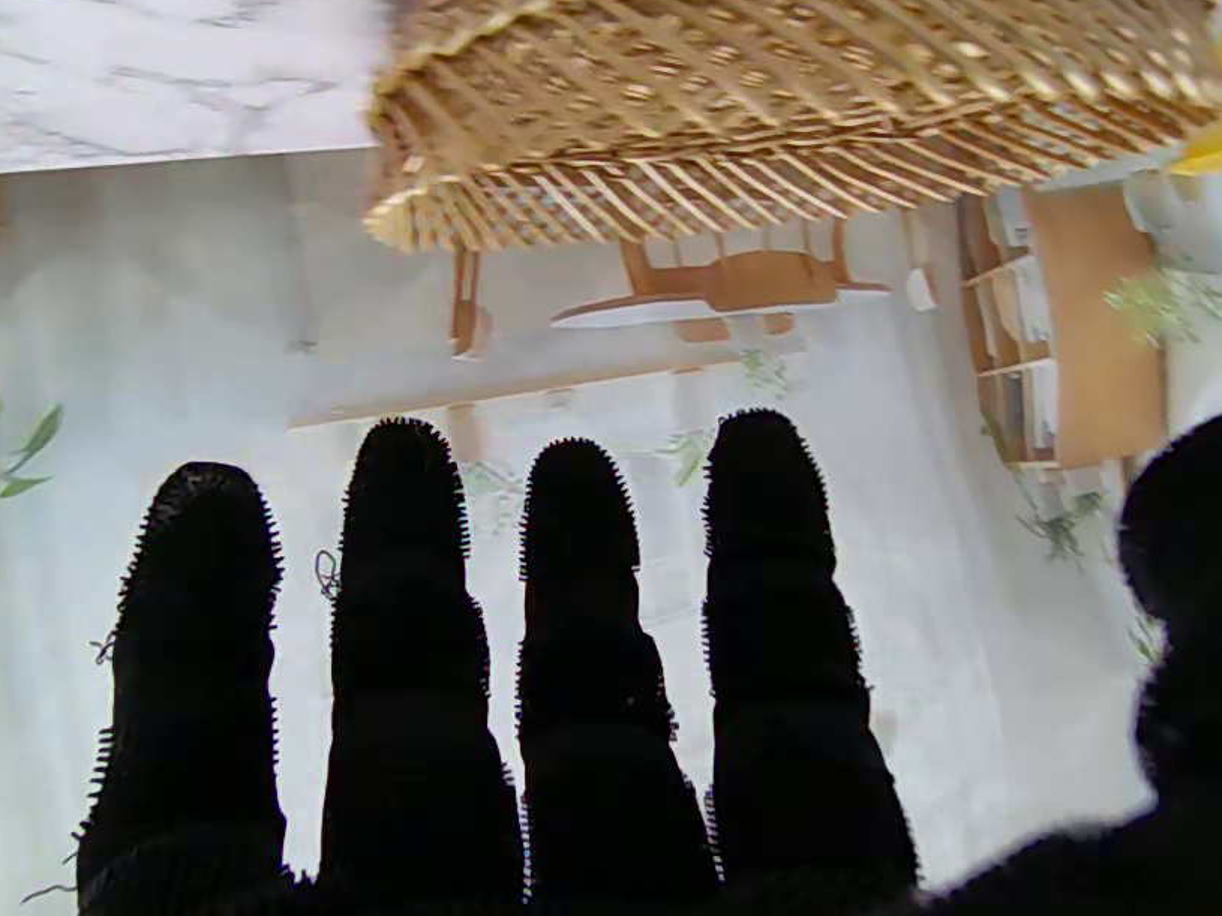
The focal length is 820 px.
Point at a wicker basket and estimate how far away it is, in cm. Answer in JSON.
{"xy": [748, 48], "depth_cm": 19.9}
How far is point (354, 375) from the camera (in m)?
0.669
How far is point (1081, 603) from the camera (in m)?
1.002
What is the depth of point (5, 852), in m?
0.560
